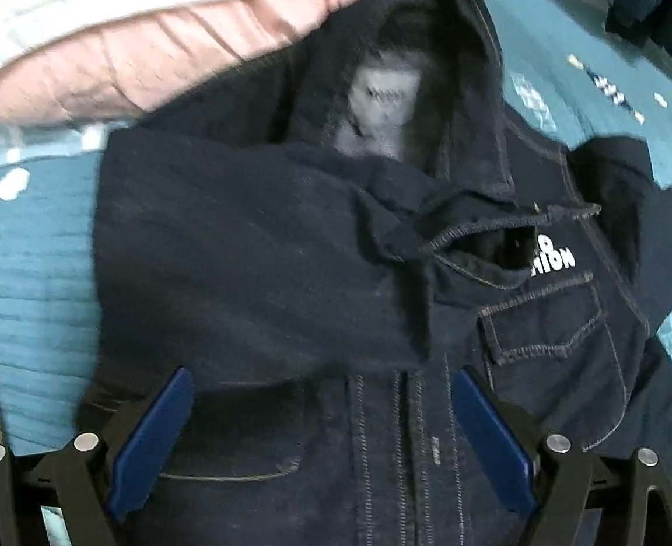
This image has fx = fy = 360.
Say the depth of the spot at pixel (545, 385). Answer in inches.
8.6in

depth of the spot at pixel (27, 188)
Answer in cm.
24.0cm

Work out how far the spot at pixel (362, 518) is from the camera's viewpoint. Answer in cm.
18.1cm

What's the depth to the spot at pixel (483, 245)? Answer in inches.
8.3in

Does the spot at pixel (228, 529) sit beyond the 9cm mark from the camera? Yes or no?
Yes

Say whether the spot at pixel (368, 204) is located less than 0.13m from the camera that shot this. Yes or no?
No

